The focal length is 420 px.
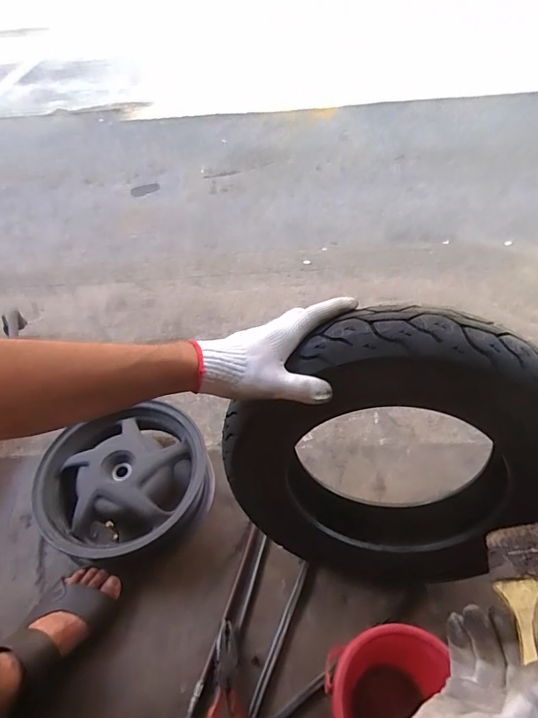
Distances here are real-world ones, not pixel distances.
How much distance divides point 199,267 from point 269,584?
1200 mm

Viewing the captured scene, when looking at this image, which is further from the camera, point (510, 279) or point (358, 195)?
point (358, 195)

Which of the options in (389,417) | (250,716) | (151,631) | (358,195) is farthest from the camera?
(358,195)

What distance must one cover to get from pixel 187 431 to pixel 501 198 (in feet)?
6.793

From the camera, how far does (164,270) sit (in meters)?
1.636

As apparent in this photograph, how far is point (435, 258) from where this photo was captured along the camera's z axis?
1553 millimetres

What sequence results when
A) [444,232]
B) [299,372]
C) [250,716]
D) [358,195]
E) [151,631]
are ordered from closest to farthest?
[299,372] → [250,716] → [151,631] → [444,232] → [358,195]

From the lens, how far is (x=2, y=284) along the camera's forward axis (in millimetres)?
1692

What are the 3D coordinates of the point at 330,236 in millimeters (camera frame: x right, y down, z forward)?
(259, -513, 1807)

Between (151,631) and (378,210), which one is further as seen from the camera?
(378,210)

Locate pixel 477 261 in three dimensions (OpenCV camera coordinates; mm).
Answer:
(758, -354, 1562)

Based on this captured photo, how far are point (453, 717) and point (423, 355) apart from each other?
280 mm

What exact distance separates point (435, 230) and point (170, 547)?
1.667 meters

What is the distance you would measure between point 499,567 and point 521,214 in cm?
207.0

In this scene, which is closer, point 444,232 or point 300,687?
point 300,687

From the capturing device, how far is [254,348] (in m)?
0.421

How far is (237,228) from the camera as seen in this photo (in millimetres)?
1835

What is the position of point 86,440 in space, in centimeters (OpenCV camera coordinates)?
(-33.4, 14.9, 77.0)

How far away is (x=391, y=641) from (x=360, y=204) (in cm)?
185.8

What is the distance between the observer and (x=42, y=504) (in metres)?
0.707

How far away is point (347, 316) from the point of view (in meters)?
0.437

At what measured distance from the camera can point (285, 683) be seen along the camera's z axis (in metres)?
0.558

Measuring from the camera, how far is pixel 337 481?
0.778m
